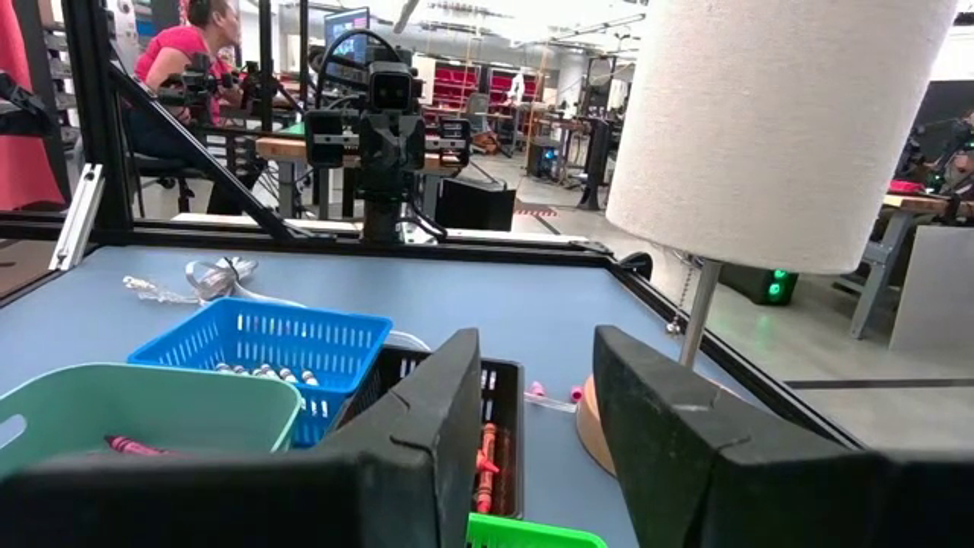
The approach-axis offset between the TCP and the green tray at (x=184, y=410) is 0.170 meters.
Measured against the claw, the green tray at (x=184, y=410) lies left.
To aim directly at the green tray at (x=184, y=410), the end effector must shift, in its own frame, down.
